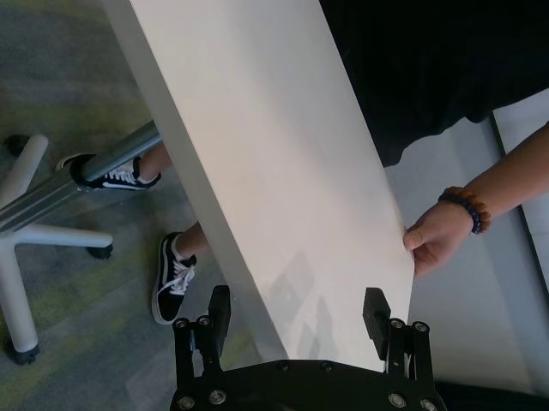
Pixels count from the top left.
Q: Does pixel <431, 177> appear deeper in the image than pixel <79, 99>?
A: yep
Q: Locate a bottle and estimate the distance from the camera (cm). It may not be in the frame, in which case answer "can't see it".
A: can't see it
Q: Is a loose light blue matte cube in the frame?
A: nope
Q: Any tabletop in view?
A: yep
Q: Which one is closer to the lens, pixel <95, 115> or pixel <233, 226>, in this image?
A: pixel <233, 226>
